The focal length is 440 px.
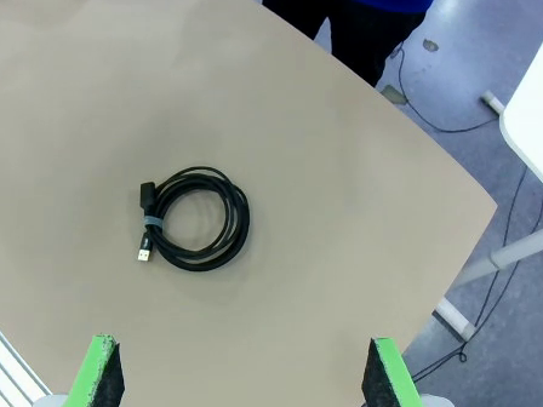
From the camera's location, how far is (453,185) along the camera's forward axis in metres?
0.610

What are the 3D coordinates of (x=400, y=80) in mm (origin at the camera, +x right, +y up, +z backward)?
(577, 547, -1847)

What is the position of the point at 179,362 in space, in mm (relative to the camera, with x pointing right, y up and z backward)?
(-101, -178, -462)

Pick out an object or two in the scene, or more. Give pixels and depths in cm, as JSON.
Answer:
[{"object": "thin black coil", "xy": [234, 224], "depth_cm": 52.5}]

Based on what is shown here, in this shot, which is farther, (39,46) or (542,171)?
(542,171)

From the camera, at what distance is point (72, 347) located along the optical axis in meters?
0.445

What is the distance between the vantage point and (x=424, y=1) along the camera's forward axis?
0.740 metres

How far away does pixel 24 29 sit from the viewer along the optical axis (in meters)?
0.592

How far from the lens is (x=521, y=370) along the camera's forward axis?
1458mm

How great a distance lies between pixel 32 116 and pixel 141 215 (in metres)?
0.222

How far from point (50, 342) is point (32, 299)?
56 millimetres

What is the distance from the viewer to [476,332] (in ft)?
4.884

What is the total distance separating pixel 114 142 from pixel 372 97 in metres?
0.378

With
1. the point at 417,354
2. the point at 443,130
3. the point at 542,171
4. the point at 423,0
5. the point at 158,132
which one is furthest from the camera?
the point at 443,130

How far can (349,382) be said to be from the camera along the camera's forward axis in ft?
1.592

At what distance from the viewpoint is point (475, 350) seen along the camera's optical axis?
57.52 inches

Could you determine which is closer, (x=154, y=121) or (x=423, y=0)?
(x=154, y=121)

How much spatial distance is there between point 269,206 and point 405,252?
0.189m
